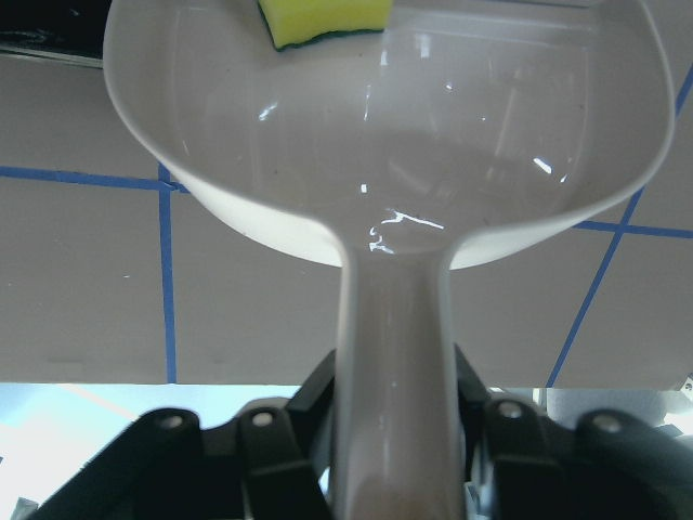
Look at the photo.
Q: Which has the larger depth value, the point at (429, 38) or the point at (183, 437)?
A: The point at (429, 38)
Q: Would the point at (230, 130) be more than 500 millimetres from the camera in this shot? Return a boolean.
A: False
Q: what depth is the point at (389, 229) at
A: 225 millimetres
